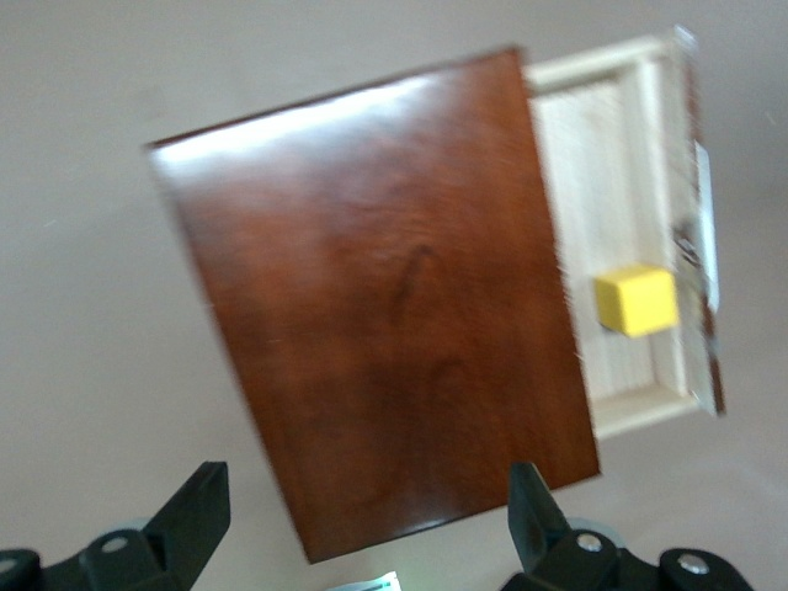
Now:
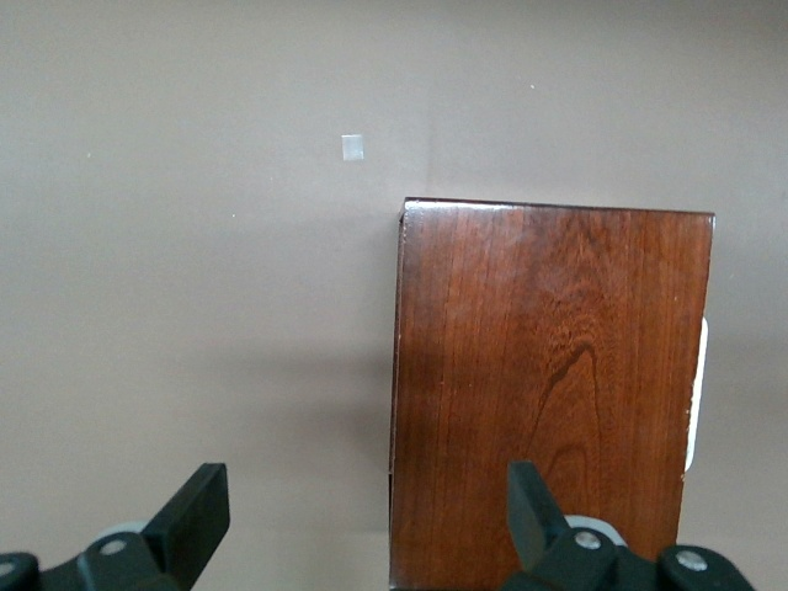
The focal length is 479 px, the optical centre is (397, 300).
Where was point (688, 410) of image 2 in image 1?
[560, 281]
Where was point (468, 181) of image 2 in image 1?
[292, 101]
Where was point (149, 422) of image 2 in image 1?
[60, 463]
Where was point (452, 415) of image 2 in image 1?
[301, 371]
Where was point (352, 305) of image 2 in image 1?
hidden
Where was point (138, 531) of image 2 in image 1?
on the gripper
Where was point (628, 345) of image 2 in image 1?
[470, 232]
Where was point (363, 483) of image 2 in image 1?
hidden
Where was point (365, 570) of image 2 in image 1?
hidden
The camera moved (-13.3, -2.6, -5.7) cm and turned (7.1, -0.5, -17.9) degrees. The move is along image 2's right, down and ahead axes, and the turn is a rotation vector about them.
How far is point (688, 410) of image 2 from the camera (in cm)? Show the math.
Same point in image 1: (560, 281)
Lens distortion: small
Corrected for the turn = (560, 281) rotated by (-7.1, 0.5, 17.9) degrees = (555, 392)
Parallax in x = 555 - 688 = -133 px
Pixels from centre = 555 - 397 = 158 px
Depth = (focal length * move right - pixels from centre * move ahead) / parallax = (479 * (-13.3) - 158 * (-5.7)) / (-133) = (-6370.7 - (-900.6)) / (-133) = -5470.1 / (-133) = 41.1 cm
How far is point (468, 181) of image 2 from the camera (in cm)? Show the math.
Same point in image 1: (292, 101)
Lens distortion: small
Corrected for the turn = (292, 101) rotated by (-7.1, 0.5, 17.9) degrees = (355, 146)
Parallax in x = 355 - 468 = -113 px
Pixels from centre = 355 - 397 = -42 px
Depth = (focal length * move right - pixels from centre * move ahead) / parallax = (479 * (-13.3) - (-42) * (-5.7)) / (-113) = (-6370.7 - 239.4) / (-113) = -6610.1 / (-113) = 58.5 cm
